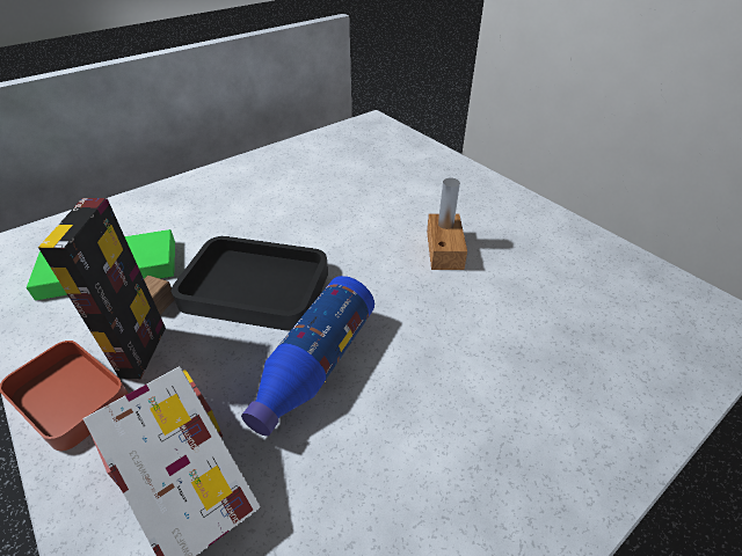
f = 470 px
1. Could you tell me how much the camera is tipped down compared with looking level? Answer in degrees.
about 43 deg
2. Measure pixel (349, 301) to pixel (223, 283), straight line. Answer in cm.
about 18.0 centimeters
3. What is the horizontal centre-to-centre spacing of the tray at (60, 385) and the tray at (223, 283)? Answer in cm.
about 21.8 centimeters
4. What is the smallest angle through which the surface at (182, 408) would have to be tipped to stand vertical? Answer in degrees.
about 58 deg
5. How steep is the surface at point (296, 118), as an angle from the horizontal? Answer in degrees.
about 90 deg
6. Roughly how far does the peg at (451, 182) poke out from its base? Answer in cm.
about 6.3 centimeters
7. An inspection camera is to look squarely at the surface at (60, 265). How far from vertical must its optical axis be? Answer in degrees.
about 90 deg
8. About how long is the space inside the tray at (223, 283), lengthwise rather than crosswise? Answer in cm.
about 14.6 centimeters
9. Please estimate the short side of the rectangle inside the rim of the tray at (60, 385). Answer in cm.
about 7.0 centimeters
